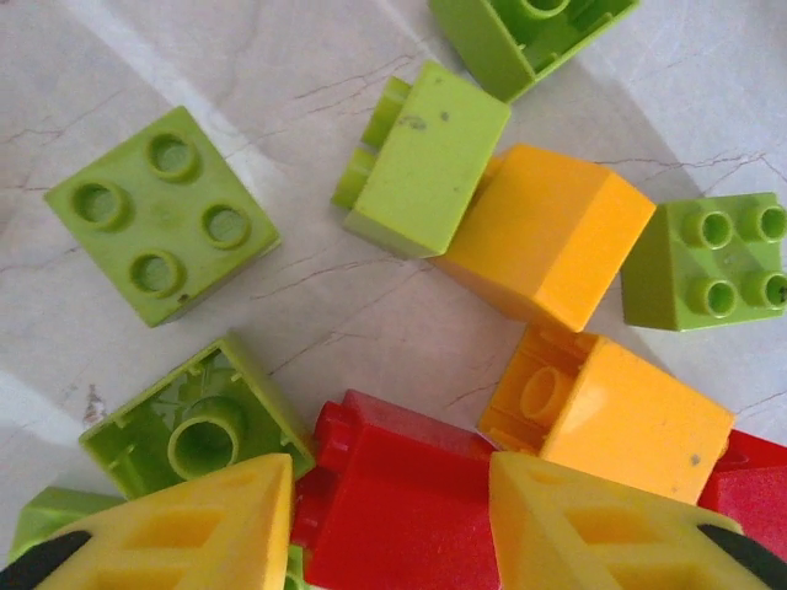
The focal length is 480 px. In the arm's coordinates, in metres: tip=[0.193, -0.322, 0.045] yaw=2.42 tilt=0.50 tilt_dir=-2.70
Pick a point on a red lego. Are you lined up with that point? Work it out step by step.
Red lego: at (391, 513)
Going straight down, the gripper lands at: (390, 479)
Error right in the picture ~ 0.000 m
Error up in the picture ~ -0.006 m
Picture right, in the arm's axes = (cos(yaw), sin(yaw)) = (cos(2.42), sin(2.42)) = (-0.751, 0.661)
Picture up, in the arm's axes = (-sin(yaw), cos(yaw)) = (-0.661, -0.751)
Move = error right * picture right + error up * picture up = 0.000 * (-0.751, 0.661) + (-0.006) * (-0.661, -0.751) = (0.004, 0.005) m
Target = tip + move = (0.193, -0.322) + (0.004, 0.005) = (0.197, -0.317) m
Distance to move = sqrt(0.004**2 + 0.005**2) = 0.006 m
Lined up (within 0.02 m)? 0.006 < 0.02, so yes
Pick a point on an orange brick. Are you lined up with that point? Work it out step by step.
Orange brick: at (578, 402)
Going straight down, the gripper lands at: (390, 479)
Error right in the picture ~ 0.038 m
Error up in the picture ~ 0.013 m
Picture right, in the arm's axes = (cos(yaw), sin(yaw)) = (cos(2.42), sin(2.42)) = (-0.751, 0.661)
Picture up, in the arm's axes = (-sin(yaw), cos(yaw)) = (-0.661, -0.751)
Move = error right * picture right + error up * picture up = 0.038 * (-0.751, 0.661) + 0.013 * (-0.661, -0.751) = (-0.037, 0.015) m
Target = tip + move = (0.193, -0.322) + (-0.037, 0.015) = (0.156, -0.307) m
Distance to move = sqrt((-0.037)**2 + 0.015**2) = 0.040 m
Lined up (within 0.02 m)? 0.040 >= 0.02, so no
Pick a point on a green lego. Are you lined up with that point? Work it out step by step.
Green lego: at (160, 212)
Going straight down, the gripper lands at: (390, 479)
Error right in the picture ~ -0.043 m
Error up in the picture ~ 0.052 m
Picture right, in the arm's axes = (cos(yaw), sin(yaw)) = (cos(2.42), sin(2.42)) = (-0.751, 0.661)
Picture up, in the arm's axes = (-sin(yaw), cos(yaw)) = (-0.661, -0.751)
Move = error right * picture right + error up * picture up = -0.043 * (-0.751, 0.661) + 0.052 * (-0.661, -0.751) = (-0.002, -0.067) m
Target = tip + move = (0.193, -0.322) + (-0.002, -0.067) = (0.191, -0.389) m
Distance to move = sqrt((-0.002)**2 + (-0.067)**2) = 0.067 m
Lined up (within 0.02 m)? 0.067 >= 0.02, so no
